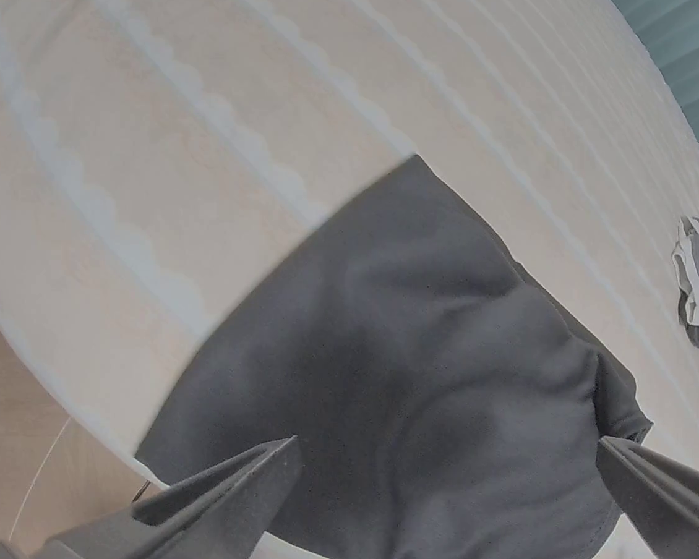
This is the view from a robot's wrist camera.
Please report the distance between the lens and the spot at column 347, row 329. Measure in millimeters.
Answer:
Approximately 150 millimeters
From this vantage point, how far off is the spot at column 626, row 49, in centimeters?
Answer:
Approximately 49.0 centimeters
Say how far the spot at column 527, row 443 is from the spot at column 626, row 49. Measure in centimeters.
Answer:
Approximately 93.5 centimeters
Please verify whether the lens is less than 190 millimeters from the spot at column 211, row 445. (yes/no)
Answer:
Yes
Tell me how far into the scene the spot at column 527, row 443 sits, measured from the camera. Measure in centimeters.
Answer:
Approximately 16.3 centimeters
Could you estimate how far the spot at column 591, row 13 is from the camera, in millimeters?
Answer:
Approximately 435 millimeters
